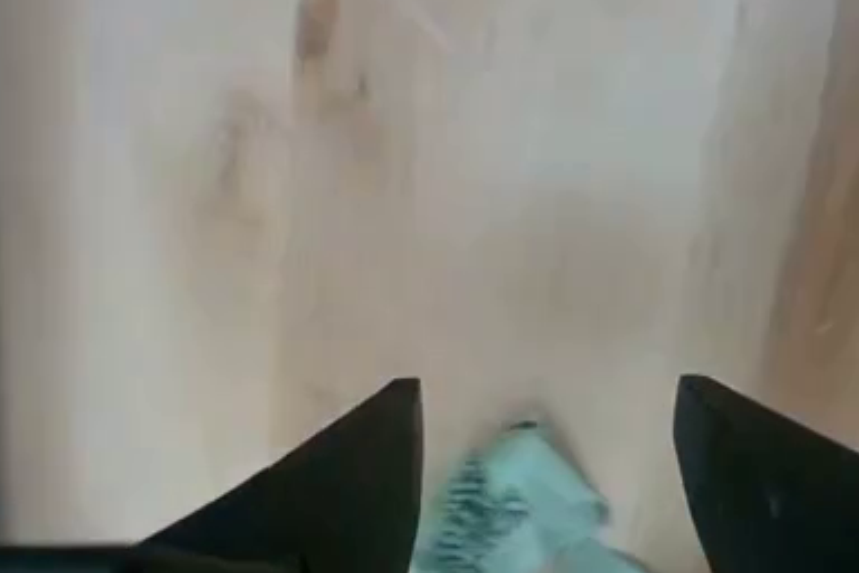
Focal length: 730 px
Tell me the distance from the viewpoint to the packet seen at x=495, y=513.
152 mm

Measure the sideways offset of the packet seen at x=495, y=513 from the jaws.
left 9 mm

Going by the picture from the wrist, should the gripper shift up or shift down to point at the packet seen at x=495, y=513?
down

